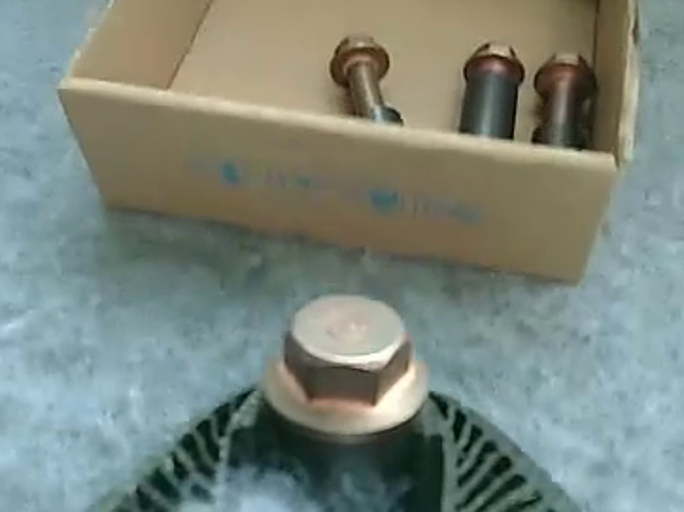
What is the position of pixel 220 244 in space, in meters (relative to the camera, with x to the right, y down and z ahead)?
(-0.038, -0.004, 0.269)

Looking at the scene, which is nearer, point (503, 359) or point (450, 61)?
point (503, 359)

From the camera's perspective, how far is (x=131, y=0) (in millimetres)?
272

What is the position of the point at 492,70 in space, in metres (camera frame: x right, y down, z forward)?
(0.050, -0.062, 0.279)

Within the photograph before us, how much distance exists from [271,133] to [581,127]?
0.340 feet

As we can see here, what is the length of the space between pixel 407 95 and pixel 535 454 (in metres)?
0.13

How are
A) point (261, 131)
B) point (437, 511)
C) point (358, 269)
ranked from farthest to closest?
1. point (358, 269)
2. point (261, 131)
3. point (437, 511)

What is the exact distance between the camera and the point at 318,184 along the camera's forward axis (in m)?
0.24

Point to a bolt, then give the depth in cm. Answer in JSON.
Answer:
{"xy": [346, 356], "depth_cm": 10.4}

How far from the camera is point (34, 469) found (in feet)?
0.75

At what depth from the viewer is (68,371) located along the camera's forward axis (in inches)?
9.67

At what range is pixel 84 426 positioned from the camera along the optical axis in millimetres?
236

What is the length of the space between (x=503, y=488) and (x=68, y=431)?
0.16m

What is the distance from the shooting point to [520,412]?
23.1cm

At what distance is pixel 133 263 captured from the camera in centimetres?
26.7

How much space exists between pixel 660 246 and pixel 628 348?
0.04 metres

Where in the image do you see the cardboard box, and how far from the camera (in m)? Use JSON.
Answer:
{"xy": [335, 191], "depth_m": 0.242}

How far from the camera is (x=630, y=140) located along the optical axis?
218mm

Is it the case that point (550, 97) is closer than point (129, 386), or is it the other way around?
point (129, 386)
